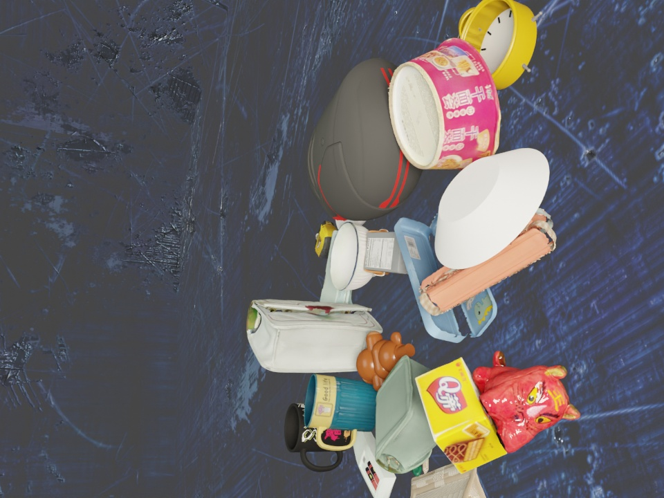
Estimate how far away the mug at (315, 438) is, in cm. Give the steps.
Endpoints: (285, 412), (353, 445)
Actual size ~ 13.1 cm
Size in the image = sqrt((353 - 285)**2 + (445 - 412)**2) = 76 px
Focal length ~ 630 px
Depth = focal length * actual size / size in the image = 630 * 13.1 / 76 = 108.6 cm
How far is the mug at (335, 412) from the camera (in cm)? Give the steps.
Endpoints: (340, 377), (340, 450)
Actual size ~ 11.6 cm
Size in the image = 450 - 377 = 73 px
Depth = focal length * actual size / size in the image = 630 * 11.6 / 73 = 100.1 cm
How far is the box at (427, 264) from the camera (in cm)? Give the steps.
Endpoints: (434, 216), (473, 338)
Actual size ~ 16.9 cm
Size in the image = sqrt((473 - 434)**2 + (338 - 216)**2) = 128 px
Depth = focal length * actual size / size in the image = 630 * 16.9 / 128 = 83.2 cm
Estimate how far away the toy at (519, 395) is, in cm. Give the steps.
Endpoints: (496, 351), (537, 434)
Actual size ~ 10.0 cm
Size in the image = sqrt((537 - 496)**2 + (434 - 351)**2) = 93 px
Depth = focal length * actual size / size in the image = 630 * 10.0 / 93 = 67.7 cm
